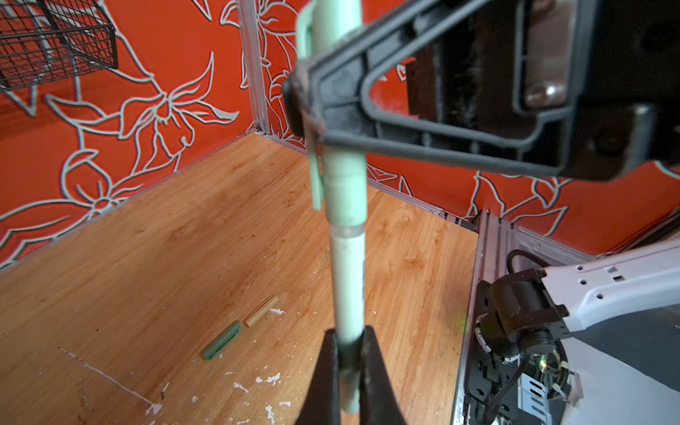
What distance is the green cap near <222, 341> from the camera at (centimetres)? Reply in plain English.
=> I'd say 35.4 centimeters.
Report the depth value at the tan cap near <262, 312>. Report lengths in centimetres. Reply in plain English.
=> Approximately 38.8 centimeters.
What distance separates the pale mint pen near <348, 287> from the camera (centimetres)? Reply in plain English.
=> Around 7.6 centimeters.
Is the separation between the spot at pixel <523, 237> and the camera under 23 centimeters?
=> no
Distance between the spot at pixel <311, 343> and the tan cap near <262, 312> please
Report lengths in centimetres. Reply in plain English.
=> Around 9.2 centimeters.
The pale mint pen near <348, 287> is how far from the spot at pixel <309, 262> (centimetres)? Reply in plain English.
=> Around 40.6 centimeters, point to point.
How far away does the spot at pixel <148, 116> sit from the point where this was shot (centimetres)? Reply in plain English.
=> It's 52.6 centimeters away.
